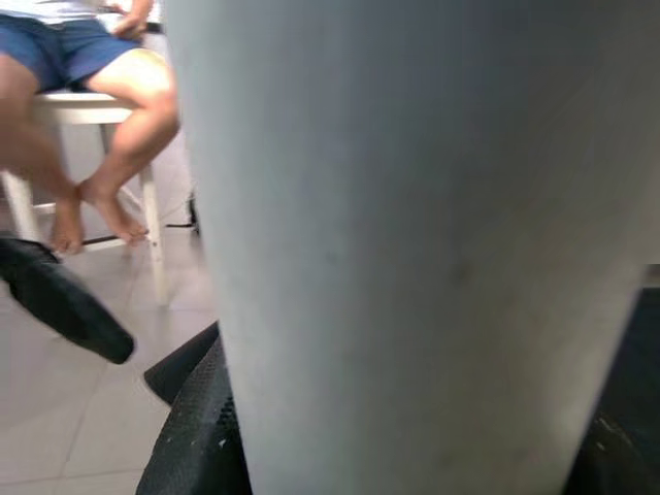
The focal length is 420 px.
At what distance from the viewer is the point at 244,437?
65 mm

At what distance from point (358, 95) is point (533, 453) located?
0.190ft

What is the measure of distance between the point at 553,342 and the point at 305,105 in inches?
1.72

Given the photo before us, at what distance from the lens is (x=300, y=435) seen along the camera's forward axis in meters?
0.061

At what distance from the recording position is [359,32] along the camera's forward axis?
43 mm

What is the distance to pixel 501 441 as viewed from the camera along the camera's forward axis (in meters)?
0.060

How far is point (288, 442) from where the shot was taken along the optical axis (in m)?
0.062

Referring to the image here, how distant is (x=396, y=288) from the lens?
5.0cm

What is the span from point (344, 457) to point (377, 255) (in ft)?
0.108

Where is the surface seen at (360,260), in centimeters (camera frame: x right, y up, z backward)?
(0.4, -0.2, -5.0)

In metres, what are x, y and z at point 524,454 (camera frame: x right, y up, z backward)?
(0.029, -0.032, -0.062)

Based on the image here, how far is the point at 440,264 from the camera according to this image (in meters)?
0.049

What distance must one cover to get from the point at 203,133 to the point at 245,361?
33 mm

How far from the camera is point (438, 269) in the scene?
0.161 feet

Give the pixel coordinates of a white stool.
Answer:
(84, 114)
